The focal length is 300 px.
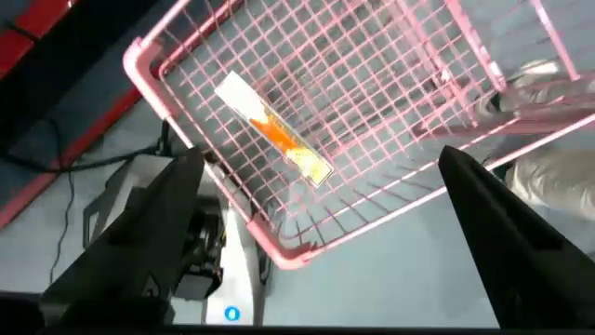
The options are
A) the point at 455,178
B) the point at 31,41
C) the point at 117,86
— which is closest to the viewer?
the point at 455,178

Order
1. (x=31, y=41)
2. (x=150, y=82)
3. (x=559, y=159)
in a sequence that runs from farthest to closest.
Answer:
(x=559, y=159) → (x=31, y=41) → (x=150, y=82)

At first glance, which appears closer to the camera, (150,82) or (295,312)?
(150,82)

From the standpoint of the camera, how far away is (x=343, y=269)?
112.9cm

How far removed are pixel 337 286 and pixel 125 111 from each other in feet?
3.271

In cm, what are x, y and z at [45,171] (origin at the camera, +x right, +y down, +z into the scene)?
(-88.0, 0.8, 109.2)

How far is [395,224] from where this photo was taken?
108.3cm

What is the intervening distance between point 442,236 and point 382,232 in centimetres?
22.0

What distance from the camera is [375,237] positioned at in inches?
43.29

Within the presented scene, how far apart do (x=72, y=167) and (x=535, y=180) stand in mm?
1473

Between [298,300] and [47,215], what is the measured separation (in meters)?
1.028

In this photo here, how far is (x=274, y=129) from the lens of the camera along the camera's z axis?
0.418 m

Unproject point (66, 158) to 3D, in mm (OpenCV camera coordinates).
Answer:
(-793, -37, 1075)

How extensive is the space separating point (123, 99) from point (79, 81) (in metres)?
0.141

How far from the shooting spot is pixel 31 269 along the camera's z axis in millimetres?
1259

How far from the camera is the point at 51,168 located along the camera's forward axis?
3.554 feet

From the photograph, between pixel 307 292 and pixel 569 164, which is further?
pixel 307 292

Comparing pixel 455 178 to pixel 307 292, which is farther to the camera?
pixel 307 292

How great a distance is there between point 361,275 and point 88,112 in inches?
43.52

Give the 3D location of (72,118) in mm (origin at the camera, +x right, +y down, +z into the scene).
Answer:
(-737, -169, 1024)

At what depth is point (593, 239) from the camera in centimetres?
109.4

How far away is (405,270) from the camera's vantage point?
1.127 meters

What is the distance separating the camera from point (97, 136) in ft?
3.597
